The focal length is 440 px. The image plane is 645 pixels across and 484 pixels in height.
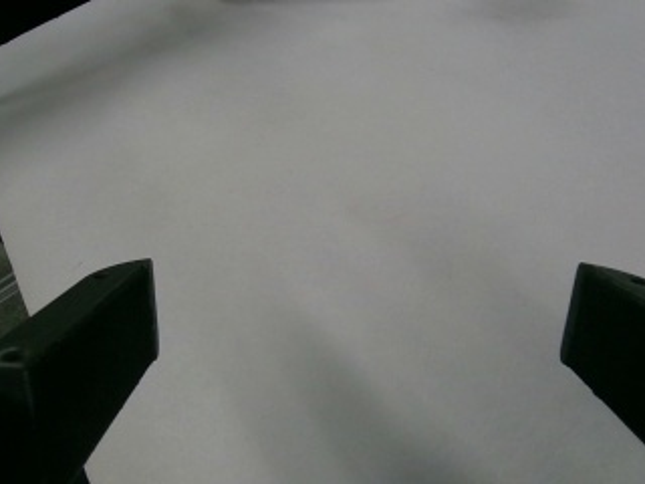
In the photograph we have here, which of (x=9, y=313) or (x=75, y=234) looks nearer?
(x=75, y=234)

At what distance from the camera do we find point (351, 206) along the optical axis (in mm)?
210

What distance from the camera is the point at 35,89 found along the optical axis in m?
0.377

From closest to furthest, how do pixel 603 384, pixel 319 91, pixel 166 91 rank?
pixel 603 384
pixel 319 91
pixel 166 91

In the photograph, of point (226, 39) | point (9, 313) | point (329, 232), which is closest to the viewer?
point (329, 232)

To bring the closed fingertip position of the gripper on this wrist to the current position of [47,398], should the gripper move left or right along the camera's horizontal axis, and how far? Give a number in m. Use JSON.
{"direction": "left", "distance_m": 0.045}

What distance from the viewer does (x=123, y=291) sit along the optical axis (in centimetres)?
8.3

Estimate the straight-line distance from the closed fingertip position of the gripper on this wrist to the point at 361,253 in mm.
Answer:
80

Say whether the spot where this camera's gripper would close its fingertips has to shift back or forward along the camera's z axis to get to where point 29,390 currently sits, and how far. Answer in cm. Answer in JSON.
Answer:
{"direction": "back", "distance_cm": 5.6}

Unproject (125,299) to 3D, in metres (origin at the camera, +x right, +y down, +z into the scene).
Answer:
(-0.038, 0.011, 0.083)

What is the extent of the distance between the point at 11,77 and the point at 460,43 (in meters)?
0.405

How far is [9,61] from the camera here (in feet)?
1.420

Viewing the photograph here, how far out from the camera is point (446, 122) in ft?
0.755

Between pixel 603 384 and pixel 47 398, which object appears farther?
pixel 603 384

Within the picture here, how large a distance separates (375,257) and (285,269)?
0.134 ft

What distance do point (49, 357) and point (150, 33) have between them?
41.1cm

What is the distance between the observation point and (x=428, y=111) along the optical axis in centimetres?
23.8

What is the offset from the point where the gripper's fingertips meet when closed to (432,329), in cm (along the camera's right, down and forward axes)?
(3.4, 2.6, 5.1)

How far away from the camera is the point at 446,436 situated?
0.461ft

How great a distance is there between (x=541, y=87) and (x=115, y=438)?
25.5cm

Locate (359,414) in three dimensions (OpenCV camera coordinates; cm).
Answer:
(1.3, 5.9, 15.1)

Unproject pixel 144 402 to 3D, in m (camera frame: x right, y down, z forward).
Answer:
(-0.071, 0.064, 0.172)

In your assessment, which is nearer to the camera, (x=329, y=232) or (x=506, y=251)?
(x=506, y=251)

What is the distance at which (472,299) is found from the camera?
0.548 feet

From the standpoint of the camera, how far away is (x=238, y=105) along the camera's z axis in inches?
11.28

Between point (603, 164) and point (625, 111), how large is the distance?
0.037 m

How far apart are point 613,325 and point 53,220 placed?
0.280m
